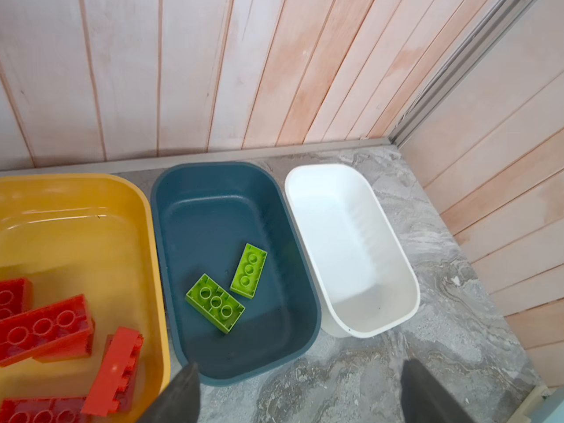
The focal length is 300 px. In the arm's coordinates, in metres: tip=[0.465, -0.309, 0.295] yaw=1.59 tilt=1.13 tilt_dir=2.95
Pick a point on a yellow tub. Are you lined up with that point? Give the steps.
Yellow tub: pixel (64, 229)
Going straight down, the gripper lands at: (195, 414)
Gap right in the picture ≈ -0.175 m
Gap up in the picture ≈ 0.159 m
Picture right, in the arm's axes = (cos(yaw), sin(yaw)) = (cos(1.59), sin(1.59)) = (-0.019, 1.000)
Picture up, in the arm's axes = (-sin(yaw), cos(yaw)) = (-1.000, -0.019)
Move = gap right × picture right + gap up × picture up = -0.175 × (-0.019, 1.000) + 0.159 × (-1.000, -0.019) = (-0.156, -0.178) m
New position = tip + move = (0.465, -0.309) + (-0.156, -0.178) = (0.309, -0.487) m
Length of the move = √((-0.156)² + (-0.178)²) = 0.237 m
Lined up (within 0.02 m)? 0.237 ≥ 0.02, so no
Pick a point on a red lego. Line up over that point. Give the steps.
Red lego: pixel (119, 361)
Going straight down, the gripper lands at: (195, 414)
Gap right in the picture ≈ -0.076 m
Gap up in the picture ≈ 0.031 m
Picture right, in the arm's axes = (cos(yaw), sin(yaw)) = (cos(1.59), sin(1.59)) = (-0.019, 1.000)
Picture up, in the arm's axes = (-sin(yaw), cos(yaw)) = (-1.000, -0.019)
Move = gap right × picture right + gap up × picture up = -0.076 × (-0.019, 1.000) + 0.031 × (-1.000, -0.019) = (-0.030, -0.077) m
New position = tip + move = (0.465, -0.309) + (-0.030, -0.077) = (0.435, -0.386) m
Length of the move = √((-0.030)² + (-0.077)²) = 0.083 m
Lined up already (within 0.02 m)? 0.083 ≥ 0.02, so no
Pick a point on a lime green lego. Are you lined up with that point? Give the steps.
Lime green lego: pixel (216, 305)
Going straight down, the gripper lands at: (195, 414)
Gap right in the picture ≈ 0.003 m
Gap up in the picture ≈ 0.100 m
Picture right, in the arm's axes = (cos(yaw), sin(yaw)) = (cos(1.59), sin(1.59)) = (-0.019, 1.000)
Picture up, in the arm's axes = (-sin(yaw), cos(yaw)) = (-1.000, -0.019)
Move = gap right × picture right + gap up × picture up = 0.003 × (-0.019, 1.000) + 0.100 × (-1.000, -0.019) = (-0.100, 0.001) m
New position = tip + move = (0.465, -0.309) + (-0.100, 0.001) = (0.365, -0.308) m
Length of the move = √((-0.100)² + 0.001²) = 0.100 m
Lined up (within 0.02 m)? 0.100 ≥ 0.02, so no
